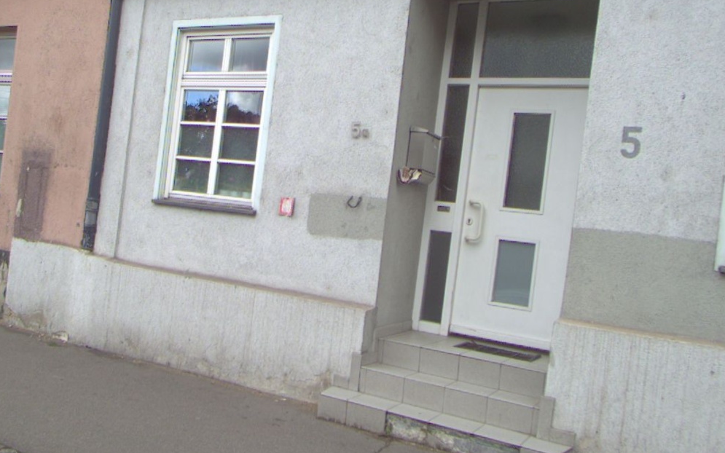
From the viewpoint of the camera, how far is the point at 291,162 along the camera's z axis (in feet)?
20.0

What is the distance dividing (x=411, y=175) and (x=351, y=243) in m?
0.70

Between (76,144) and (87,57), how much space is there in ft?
2.82

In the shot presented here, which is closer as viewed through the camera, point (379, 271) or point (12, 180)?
point (379, 271)

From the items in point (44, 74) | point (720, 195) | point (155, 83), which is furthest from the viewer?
point (44, 74)

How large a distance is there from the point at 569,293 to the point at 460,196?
1167 mm

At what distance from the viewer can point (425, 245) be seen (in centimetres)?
652

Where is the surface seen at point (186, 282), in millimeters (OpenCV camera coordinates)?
(-1575, 484, 6268)

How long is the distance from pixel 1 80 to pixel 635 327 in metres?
6.82

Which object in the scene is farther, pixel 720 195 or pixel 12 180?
pixel 12 180

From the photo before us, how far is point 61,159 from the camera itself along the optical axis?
7068 mm

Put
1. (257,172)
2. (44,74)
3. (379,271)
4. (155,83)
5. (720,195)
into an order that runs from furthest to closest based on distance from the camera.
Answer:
(44,74)
(155,83)
(257,172)
(379,271)
(720,195)

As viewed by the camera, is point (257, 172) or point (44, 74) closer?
point (257, 172)

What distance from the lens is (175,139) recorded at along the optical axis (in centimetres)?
674

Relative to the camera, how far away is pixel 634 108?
507 cm

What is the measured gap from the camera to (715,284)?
479 cm

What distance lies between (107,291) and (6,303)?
145 cm

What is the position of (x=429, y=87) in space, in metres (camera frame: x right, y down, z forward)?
(0.55, -1.13, 6.22)

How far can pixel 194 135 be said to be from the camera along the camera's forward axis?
6953 millimetres

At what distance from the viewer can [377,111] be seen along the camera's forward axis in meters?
5.79

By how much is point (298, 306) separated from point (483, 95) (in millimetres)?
2392

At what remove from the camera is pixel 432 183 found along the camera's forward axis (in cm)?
631

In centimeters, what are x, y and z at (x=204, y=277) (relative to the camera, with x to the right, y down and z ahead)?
(-142, 45, 632)
